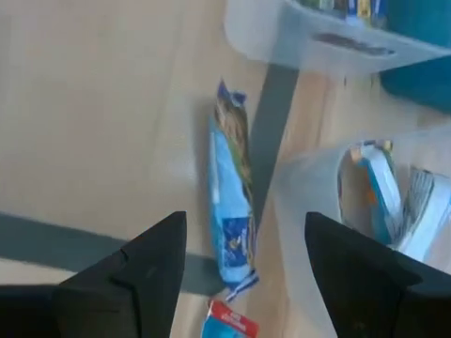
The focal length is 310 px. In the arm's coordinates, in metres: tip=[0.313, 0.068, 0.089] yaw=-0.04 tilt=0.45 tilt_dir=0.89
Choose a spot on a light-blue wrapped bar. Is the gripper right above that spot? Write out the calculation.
Light-blue wrapped bar: at (231, 203)
Where the gripper would land: (190, 197)
Gap right in the picture ~ 0.021 m
Gap up in the picture ~ -0.001 m
Picture right, in the arm's axes = (cos(yaw), sin(yaw)) = (cos(-0.04), sin(-0.04)) = (0.999, -0.040)
Picture up, in the arm's axes = (-sin(yaw), cos(yaw)) = (0.040, 0.999)
Move = gap right * picture right + gap up * picture up = 0.021 * (0.999, -0.040) + (-0.001) * (0.040, 0.999) = (0.021, -0.002) m
Target = tip + move = (0.313, 0.068) + (0.021, -0.002) = (0.334, 0.066) m
Distance to move = sqrt(0.021**2 + (-0.002)**2) = 0.021 m
Lined up (within 0.02 m)? 0.021 >= 0.02, so no
